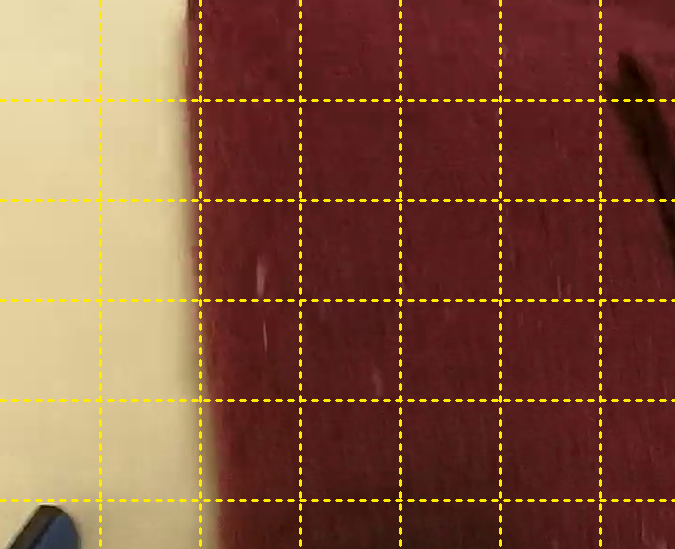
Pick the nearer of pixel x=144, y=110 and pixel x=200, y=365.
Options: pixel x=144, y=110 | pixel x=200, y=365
pixel x=200, y=365
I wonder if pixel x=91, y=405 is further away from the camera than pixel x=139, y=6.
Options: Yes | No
No
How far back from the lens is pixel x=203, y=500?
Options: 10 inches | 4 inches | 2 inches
4 inches
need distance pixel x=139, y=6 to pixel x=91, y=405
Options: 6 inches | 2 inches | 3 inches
6 inches
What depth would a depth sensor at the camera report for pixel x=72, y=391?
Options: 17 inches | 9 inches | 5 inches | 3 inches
5 inches
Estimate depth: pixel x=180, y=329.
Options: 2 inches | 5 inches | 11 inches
5 inches
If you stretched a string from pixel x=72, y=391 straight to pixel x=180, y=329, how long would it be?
1 inch
